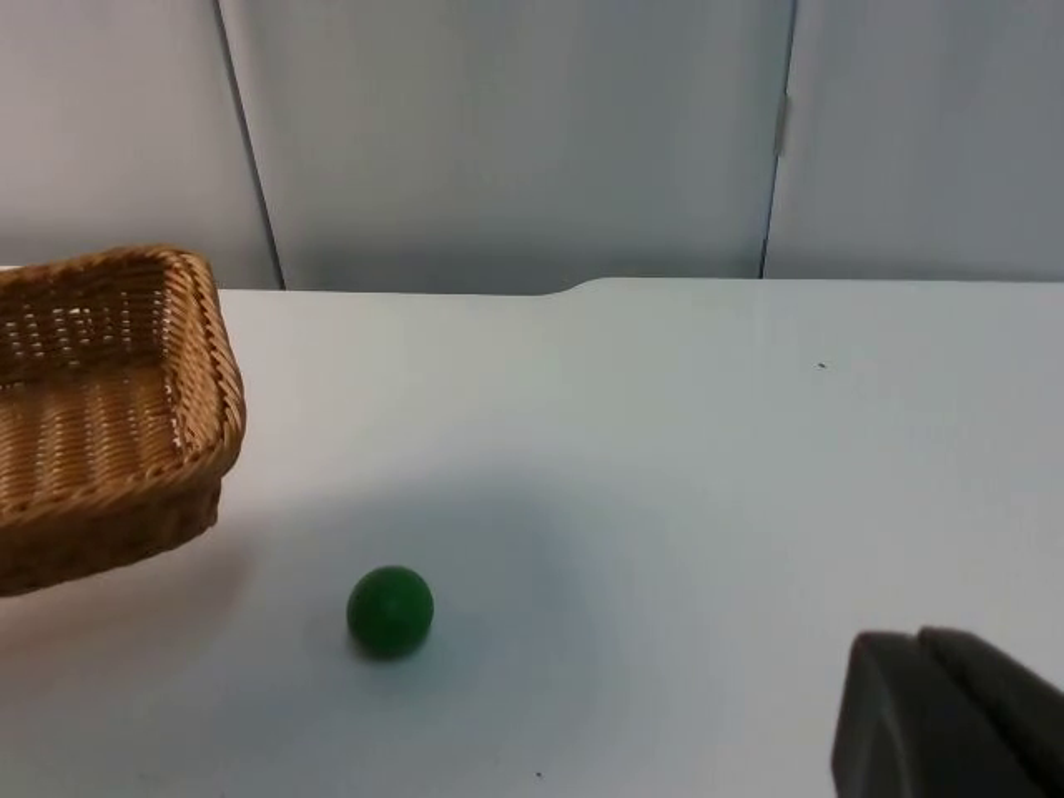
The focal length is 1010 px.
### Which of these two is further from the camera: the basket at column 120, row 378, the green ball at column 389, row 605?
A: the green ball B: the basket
B

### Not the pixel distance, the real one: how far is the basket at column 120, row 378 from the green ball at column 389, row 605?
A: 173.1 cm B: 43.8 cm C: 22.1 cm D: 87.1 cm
C

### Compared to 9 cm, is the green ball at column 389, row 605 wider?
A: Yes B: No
B

